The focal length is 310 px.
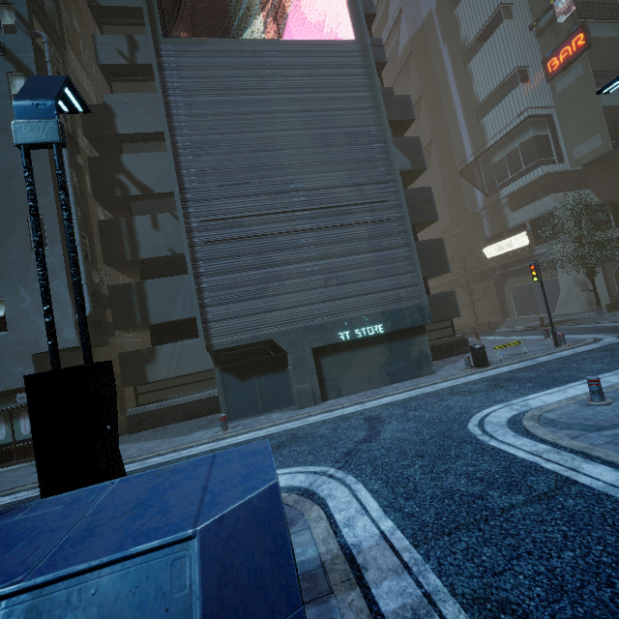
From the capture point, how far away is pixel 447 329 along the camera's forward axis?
17266 mm

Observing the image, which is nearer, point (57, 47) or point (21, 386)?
point (21, 386)

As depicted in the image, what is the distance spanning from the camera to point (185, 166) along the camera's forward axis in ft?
38.9

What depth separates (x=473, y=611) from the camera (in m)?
2.96

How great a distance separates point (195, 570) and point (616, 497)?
5.38m

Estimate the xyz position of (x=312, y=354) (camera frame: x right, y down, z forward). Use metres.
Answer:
(0.13, 1.79, 12.33)

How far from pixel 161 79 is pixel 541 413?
16579mm

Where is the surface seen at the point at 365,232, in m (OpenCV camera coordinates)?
(2.34, -3.24, 13.05)

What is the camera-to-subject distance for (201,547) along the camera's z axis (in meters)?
1.63

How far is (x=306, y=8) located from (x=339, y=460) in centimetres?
4074

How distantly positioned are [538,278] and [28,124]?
1692 centimetres

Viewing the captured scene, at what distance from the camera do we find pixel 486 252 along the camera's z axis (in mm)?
32688

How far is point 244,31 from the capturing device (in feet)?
104

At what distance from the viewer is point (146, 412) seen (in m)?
13.4

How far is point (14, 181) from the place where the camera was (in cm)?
1198

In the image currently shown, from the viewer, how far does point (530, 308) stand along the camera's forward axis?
29781 millimetres

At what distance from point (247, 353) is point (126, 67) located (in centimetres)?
1516

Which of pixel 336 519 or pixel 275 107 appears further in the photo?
pixel 275 107

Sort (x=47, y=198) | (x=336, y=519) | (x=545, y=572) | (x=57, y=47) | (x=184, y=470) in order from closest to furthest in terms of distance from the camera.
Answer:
(x=184, y=470)
(x=545, y=572)
(x=336, y=519)
(x=47, y=198)
(x=57, y=47)

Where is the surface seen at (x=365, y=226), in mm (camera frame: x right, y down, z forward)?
(2350, -3494, 13078)

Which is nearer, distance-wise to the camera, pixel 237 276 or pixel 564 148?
pixel 237 276

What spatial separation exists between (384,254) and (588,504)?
10.3 m

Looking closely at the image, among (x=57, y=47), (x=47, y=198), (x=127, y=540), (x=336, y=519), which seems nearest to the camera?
(x=127, y=540)
